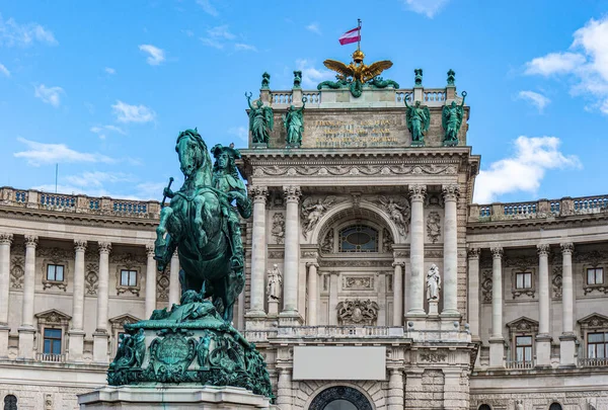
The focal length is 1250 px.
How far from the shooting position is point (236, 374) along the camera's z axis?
67.1 feet

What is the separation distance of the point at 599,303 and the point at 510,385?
639cm

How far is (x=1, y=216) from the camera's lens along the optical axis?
6462 centimetres

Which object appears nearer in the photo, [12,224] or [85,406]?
[85,406]

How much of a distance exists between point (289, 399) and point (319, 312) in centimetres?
786

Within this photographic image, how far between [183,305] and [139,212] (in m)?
47.0

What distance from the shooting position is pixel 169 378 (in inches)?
792

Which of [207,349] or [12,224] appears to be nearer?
[207,349]

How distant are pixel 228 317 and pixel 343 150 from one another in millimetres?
40344

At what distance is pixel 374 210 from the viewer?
64062mm

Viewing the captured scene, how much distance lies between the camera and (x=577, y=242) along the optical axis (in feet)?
213

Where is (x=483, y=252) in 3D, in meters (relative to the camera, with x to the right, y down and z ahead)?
(9.74, 2.58, 67.69)

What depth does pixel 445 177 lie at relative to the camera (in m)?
62.5

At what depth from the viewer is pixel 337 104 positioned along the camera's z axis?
6512 centimetres

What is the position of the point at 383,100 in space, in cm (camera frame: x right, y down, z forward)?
(415, -544, 6512)

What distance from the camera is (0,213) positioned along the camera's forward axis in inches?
2542

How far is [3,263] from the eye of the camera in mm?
64438

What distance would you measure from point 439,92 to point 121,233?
18465mm

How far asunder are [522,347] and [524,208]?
296 inches

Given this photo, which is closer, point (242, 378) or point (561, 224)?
point (242, 378)

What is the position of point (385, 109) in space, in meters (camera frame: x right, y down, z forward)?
(4.21, -4.92, 64.50)
